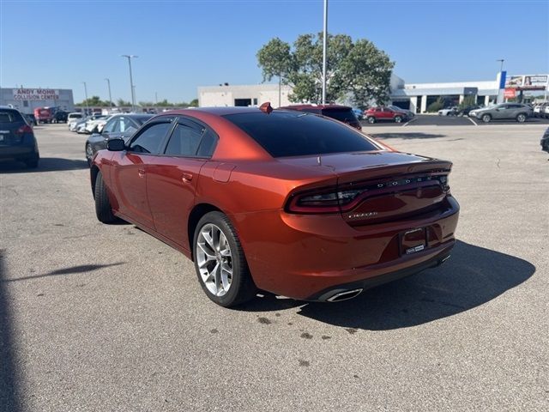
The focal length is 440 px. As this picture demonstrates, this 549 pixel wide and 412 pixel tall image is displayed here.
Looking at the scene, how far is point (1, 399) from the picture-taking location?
2.44 m

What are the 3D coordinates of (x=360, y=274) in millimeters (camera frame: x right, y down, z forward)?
(578, 457, 2930)

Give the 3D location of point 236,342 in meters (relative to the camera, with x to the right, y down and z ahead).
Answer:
(-0.27, 0.95, 3.05)

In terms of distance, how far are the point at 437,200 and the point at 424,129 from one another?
30.4 metres

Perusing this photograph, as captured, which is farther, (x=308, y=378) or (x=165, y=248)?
(x=165, y=248)

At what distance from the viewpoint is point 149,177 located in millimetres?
4418

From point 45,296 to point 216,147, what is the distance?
6.48ft

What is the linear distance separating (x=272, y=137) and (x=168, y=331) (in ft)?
5.76

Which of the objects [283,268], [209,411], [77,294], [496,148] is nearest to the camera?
[209,411]

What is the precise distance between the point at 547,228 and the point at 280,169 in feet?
14.6

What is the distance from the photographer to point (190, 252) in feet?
12.9

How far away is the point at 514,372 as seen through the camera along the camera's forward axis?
267cm

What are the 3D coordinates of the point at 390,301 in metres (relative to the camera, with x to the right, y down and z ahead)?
(0.97, 0.80, 3.66)

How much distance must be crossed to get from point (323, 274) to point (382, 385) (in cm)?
75

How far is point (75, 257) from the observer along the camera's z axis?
15.6 ft

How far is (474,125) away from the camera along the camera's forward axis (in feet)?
113

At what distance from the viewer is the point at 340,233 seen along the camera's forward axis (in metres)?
2.85

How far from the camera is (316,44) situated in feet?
84.4

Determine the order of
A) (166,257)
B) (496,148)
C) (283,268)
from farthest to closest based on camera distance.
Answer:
(496,148) > (166,257) > (283,268)

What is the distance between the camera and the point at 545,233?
218 inches

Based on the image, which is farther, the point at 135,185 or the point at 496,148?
the point at 496,148

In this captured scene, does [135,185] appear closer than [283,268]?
No

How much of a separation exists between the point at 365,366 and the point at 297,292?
641 mm
